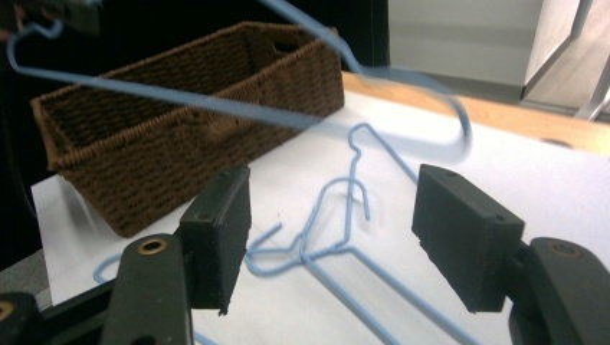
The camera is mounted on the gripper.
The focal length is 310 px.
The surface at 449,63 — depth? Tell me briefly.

Along the camera's viewing axis, the surface at 449,63 is 1616 mm out.

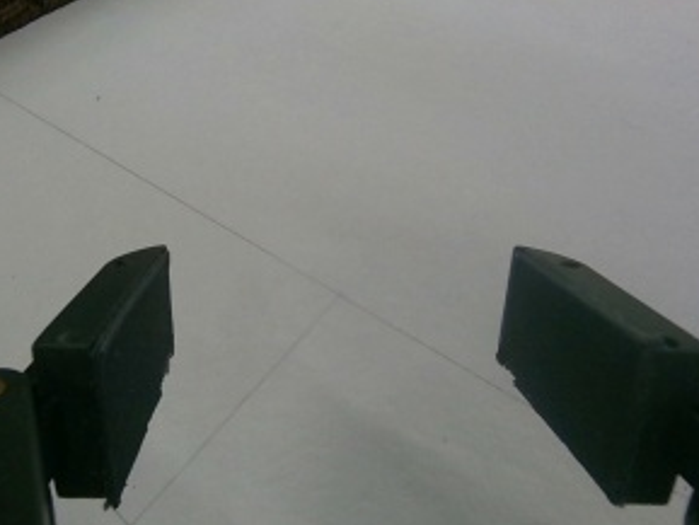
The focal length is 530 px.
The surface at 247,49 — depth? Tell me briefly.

Along the camera's viewing axis, the surface at 247,49 is 281 mm out.

